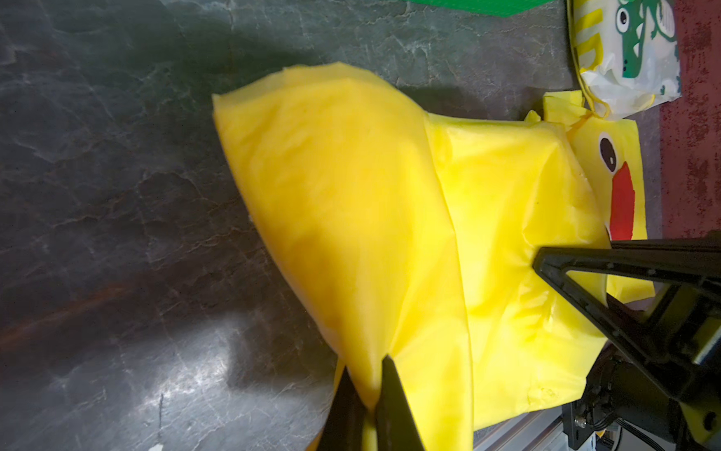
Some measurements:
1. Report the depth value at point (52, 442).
That's 12.4 centimetres.
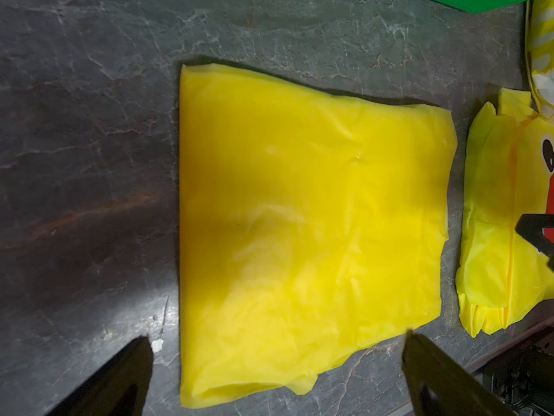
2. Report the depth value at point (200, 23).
That's 14.4 centimetres.
